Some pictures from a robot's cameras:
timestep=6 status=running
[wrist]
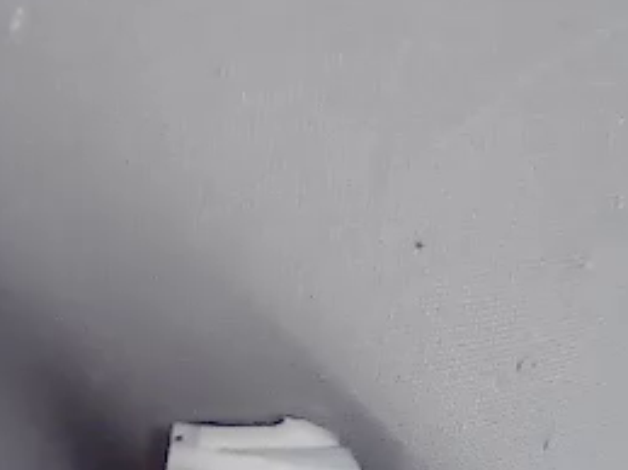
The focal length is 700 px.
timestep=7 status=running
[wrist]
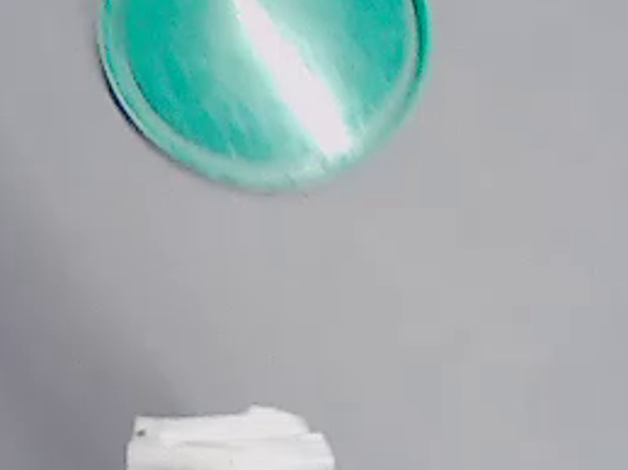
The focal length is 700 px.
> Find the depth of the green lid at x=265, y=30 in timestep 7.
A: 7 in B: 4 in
A: 7 in
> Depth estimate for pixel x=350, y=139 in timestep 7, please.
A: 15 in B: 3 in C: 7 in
C: 7 in
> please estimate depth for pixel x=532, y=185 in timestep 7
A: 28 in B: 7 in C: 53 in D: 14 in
B: 7 in
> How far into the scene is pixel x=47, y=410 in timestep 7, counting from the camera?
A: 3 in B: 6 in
B: 6 in
